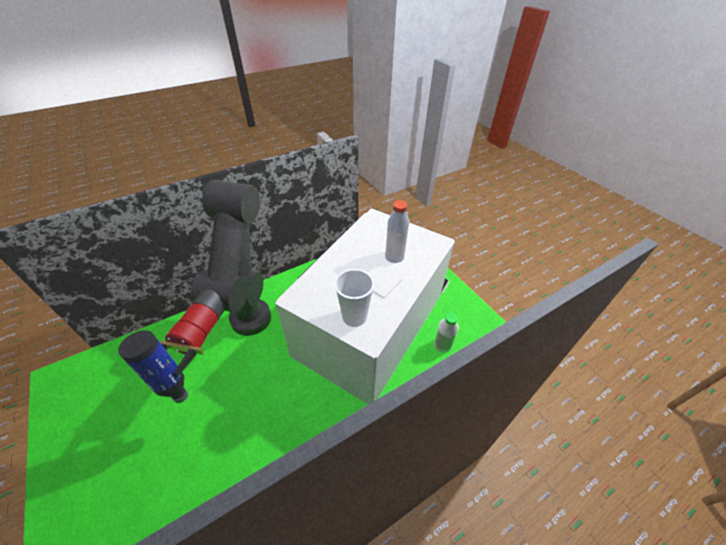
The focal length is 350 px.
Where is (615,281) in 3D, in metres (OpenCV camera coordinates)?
(0.453, 0.015, 0.632)

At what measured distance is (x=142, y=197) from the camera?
3.670 feet

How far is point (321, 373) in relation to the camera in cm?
90.2

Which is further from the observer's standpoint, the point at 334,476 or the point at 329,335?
the point at 329,335

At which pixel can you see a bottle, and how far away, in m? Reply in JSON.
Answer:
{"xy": [446, 333], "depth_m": 0.901}

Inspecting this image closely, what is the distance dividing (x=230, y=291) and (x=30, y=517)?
579 millimetres

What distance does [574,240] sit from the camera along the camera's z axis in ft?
7.940

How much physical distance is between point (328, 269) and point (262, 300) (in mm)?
296

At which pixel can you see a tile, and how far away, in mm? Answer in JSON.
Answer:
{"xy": [384, 281], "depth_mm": 824}

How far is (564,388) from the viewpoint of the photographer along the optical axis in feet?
5.509

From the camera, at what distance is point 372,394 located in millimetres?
816

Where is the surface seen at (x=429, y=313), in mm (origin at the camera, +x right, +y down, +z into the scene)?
(199, 123, 1054)

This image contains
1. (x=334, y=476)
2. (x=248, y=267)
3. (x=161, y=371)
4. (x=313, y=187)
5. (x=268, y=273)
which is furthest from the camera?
(x=268, y=273)

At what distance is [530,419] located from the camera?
1.577m

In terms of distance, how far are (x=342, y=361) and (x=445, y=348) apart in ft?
1.026

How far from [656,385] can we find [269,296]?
6.105 ft

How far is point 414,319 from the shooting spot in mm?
876

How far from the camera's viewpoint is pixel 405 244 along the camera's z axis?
2.764ft

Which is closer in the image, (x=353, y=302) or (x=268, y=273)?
(x=353, y=302)
